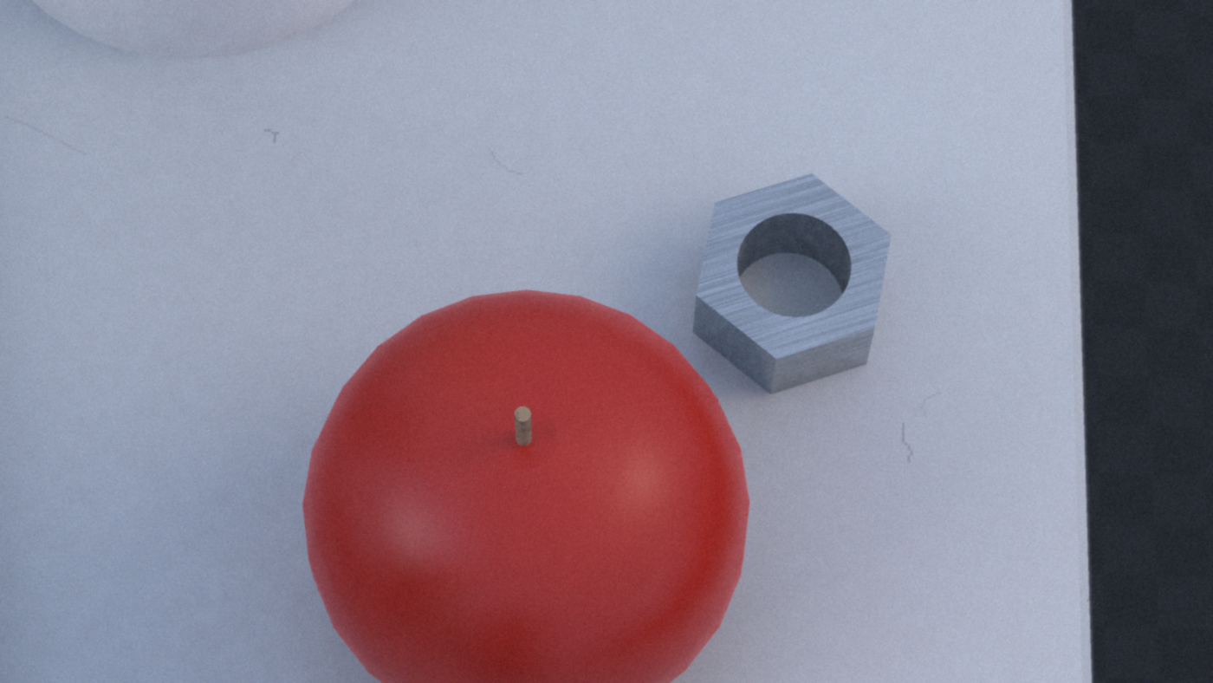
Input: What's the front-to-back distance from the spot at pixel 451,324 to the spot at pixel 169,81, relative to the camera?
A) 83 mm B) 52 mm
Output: A) 83 mm
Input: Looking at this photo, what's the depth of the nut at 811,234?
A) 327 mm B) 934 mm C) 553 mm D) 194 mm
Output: C) 553 mm
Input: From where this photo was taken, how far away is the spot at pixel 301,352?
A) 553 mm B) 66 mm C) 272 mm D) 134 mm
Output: A) 553 mm
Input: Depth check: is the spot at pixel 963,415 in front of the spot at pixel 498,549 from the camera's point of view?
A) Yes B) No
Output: B) No
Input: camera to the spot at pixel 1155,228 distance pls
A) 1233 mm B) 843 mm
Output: A) 1233 mm
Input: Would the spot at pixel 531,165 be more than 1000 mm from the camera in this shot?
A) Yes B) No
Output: B) No
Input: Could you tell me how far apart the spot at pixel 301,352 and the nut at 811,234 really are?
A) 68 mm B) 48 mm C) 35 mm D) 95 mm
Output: D) 95 mm
